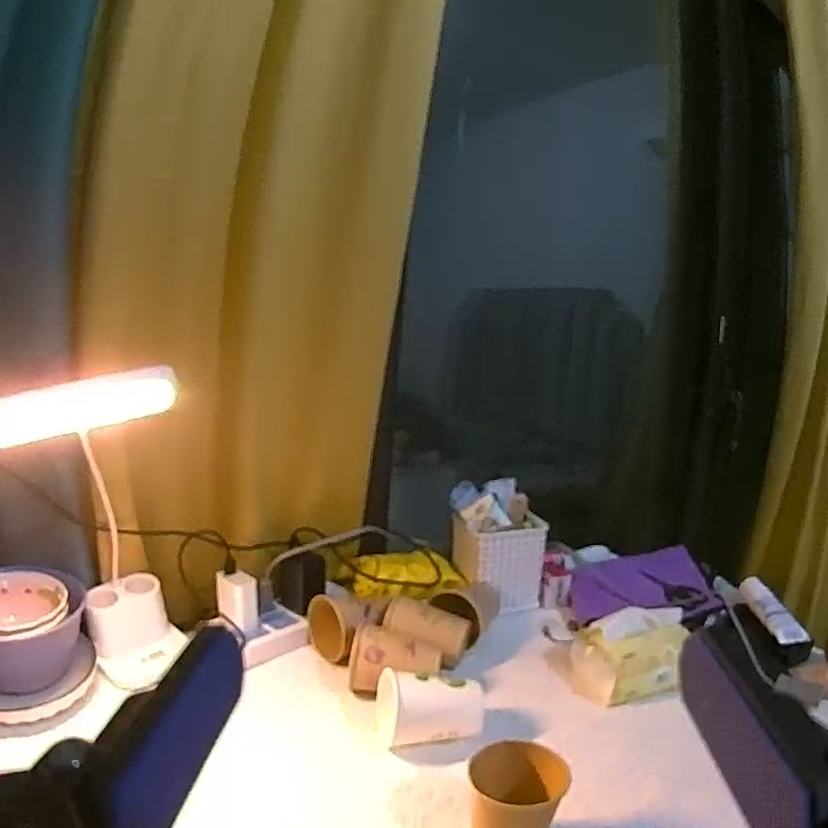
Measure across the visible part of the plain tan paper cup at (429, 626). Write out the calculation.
Actual span ~ 9.2 cm
Opposite edges: (392, 602), (465, 649)
Span in pixels = sqrt((465 - 392)**2 + (649 - 602)**2) = 87 px
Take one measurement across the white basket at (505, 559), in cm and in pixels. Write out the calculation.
Actual span ~ 11.3 cm
Opposite edges: (454, 563), (542, 563)
Span in pixels = 542 - 454 = 88 px
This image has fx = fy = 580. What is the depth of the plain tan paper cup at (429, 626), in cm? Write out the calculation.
Distance from the camera = focal length * actual span / span in pixels = 580 * 9.2 / 87 = 61.3 cm
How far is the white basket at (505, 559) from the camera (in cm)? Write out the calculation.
Distance from the camera = focal length * actual span / span in pixels = 580 * 11.3 / 88 = 74.5 cm
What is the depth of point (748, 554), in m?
1.180
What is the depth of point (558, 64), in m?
0.925
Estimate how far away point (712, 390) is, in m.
1.179
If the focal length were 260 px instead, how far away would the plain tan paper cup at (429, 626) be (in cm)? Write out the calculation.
Distance from the camera = focal length * actual span / span in pixels = 260 * 9.2 / 87 = 27.5 cm
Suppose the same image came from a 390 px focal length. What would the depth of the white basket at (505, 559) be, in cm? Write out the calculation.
Distance from the camera = focal length * actual span / span in pixels = 390 * 11.3 / 88 = 50.1 cm
